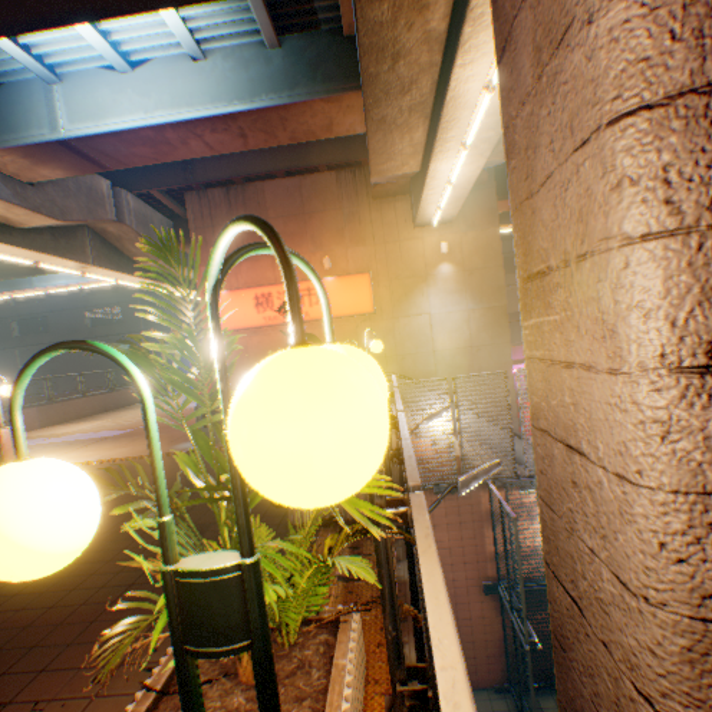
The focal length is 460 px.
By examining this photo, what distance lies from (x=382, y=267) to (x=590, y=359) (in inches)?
672

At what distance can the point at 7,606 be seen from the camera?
13.7 ft

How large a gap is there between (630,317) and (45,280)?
34.1 m

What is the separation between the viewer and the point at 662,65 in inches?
53.3

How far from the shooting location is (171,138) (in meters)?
11.8

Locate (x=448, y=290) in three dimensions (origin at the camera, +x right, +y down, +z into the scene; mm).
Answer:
(3682, -2544, 18293)

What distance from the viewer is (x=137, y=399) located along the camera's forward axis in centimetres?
2706

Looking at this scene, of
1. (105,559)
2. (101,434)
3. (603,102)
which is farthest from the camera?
(101,434)

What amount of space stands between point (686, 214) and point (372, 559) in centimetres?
376

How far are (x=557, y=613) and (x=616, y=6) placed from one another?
8.80ft

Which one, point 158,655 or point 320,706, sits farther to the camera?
point 158,655

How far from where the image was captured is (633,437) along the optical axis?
1.50m

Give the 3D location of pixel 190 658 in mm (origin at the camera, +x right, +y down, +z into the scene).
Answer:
(-392, 718, 1063)

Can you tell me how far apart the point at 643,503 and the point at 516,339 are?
45.5 meters

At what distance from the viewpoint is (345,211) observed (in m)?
18.5

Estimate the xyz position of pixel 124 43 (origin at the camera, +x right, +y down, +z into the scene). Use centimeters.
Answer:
(-518, -695, 1063)

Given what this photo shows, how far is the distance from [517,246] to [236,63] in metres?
11.0

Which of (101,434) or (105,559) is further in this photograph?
(101,434)

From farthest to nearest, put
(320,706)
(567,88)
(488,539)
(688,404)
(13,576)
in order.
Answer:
(488,539), (320,706), (567,88), (688,404), (13,576)

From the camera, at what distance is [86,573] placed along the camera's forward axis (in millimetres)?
4670

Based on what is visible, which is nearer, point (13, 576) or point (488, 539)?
point (13, 576)

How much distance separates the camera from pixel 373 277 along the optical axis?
1849 centimetres

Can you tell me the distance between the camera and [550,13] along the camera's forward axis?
1.79 meters
